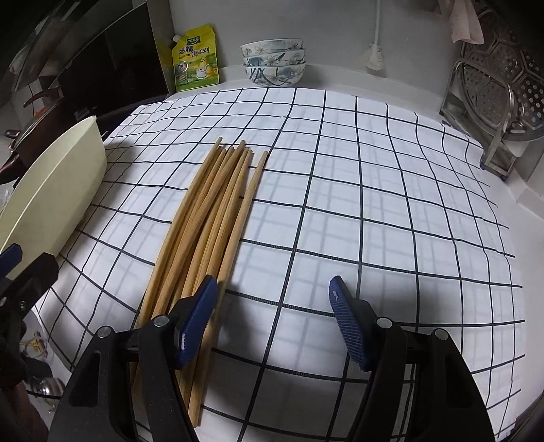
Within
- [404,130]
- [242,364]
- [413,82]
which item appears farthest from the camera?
[413,82]

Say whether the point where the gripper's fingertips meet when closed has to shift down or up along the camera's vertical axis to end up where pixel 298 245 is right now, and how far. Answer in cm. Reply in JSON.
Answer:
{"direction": "up", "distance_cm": 2.7}

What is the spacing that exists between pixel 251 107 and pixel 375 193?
0.730 ft

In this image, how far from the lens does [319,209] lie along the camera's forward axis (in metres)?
0.161

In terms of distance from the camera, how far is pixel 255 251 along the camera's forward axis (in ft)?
0.471

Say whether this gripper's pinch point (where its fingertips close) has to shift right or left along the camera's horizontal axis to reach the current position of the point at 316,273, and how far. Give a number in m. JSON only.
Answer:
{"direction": "right", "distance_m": 0.027}

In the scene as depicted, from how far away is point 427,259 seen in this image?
12.9 cm

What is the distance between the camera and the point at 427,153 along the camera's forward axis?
205 millimetres

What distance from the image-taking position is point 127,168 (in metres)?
0.220

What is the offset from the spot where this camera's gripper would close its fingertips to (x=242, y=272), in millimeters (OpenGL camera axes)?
(-21, 10, -6)

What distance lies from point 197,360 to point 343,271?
10.8 cm

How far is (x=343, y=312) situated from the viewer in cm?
9.2

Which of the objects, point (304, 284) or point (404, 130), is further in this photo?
point (404, 130)

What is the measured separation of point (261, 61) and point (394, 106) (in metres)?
0.223

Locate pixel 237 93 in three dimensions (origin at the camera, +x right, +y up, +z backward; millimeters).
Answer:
(-61, 234, -293)

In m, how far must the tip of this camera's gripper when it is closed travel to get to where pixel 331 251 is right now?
0.047

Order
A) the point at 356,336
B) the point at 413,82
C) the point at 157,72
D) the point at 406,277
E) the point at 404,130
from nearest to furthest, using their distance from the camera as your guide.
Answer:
the point at 356,336
the point at 406,277
the point at 404,130
the point at 413,82
the point at 157,72

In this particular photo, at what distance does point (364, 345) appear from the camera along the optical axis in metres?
0.064

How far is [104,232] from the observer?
0.161 m

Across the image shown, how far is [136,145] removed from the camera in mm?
253

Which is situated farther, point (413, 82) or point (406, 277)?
point (413, 82)

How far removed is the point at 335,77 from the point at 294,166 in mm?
337

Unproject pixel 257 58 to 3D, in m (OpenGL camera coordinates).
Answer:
(-0.026, 0.287, -0.257)

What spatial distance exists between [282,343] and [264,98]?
0.322 metres

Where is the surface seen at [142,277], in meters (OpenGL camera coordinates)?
(-0.099, -0.035, -0.133)

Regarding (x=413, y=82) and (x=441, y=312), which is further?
(x=413, y=82)

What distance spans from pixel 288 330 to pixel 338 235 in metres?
0.075
